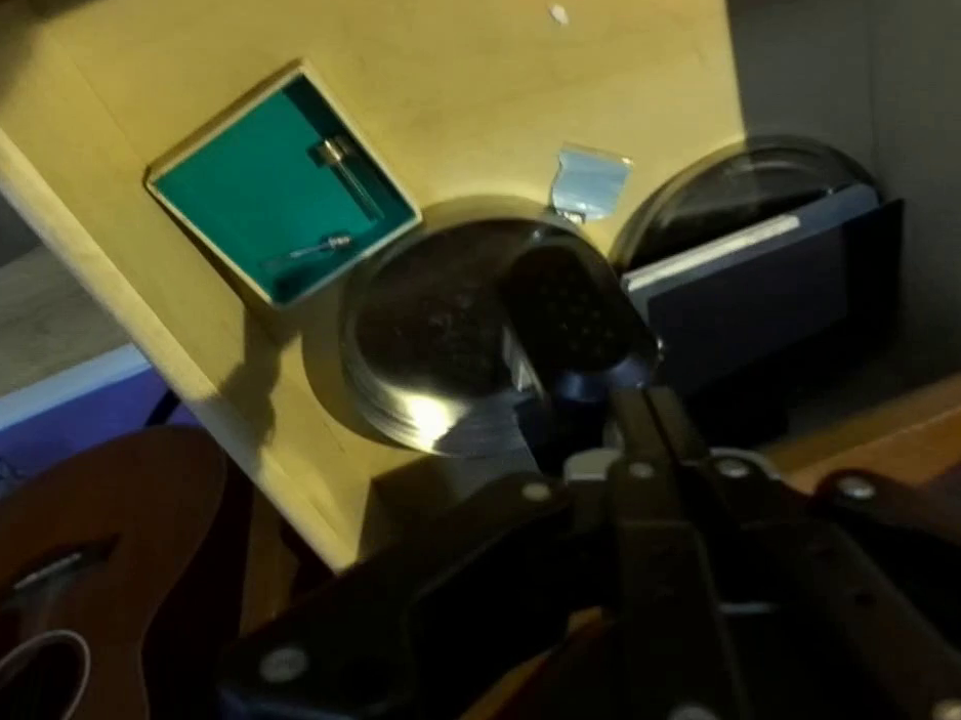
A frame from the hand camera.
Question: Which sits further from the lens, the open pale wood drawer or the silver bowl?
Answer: The silver bowl.

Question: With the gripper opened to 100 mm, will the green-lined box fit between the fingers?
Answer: Yes.

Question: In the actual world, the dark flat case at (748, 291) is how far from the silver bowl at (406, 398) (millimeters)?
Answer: 163 mm.

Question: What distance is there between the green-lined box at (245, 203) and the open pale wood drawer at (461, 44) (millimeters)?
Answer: 101 mm.

